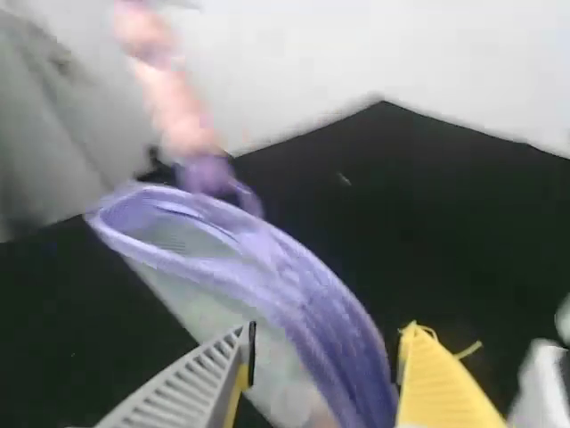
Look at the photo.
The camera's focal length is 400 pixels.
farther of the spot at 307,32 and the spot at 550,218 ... spot at 307,32
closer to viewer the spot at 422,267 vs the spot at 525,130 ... spot at 422,267
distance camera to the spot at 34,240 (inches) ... 18.7
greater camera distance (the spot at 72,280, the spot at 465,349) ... spot at 72,280
